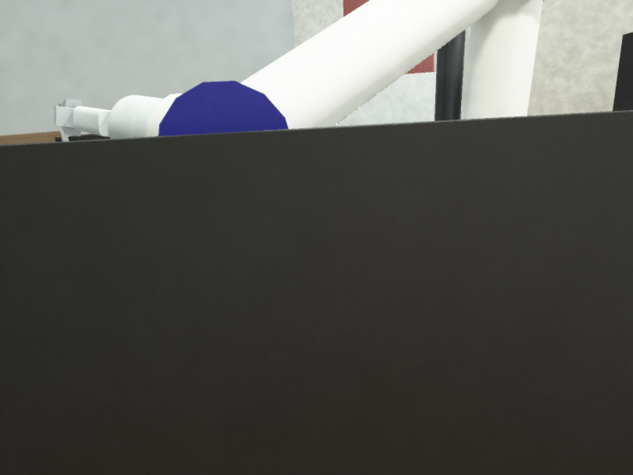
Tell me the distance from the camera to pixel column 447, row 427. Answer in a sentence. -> The camera is separated from pixel column 447, row 427 by 33.5cm.
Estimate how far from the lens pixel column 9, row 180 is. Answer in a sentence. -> Seen from the camera, pixel column 9, row 180 lies at a depth of 32.9cm.
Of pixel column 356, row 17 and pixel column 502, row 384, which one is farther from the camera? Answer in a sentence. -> For pixel column 502, row 384 versus pixel column 356, row 17, the deeper object is pixel column 356, row 17.
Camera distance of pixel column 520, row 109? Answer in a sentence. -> From the viewpoint of this photo, pixel column 520, row 109 is 54.9cm away.
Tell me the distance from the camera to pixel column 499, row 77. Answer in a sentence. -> The image puts pixel column 499, row 77 at a depth of 53.6cm.
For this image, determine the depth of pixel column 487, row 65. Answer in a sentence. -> Looking through the camera, pixel column 487, row 65 is about 54.0cm away.
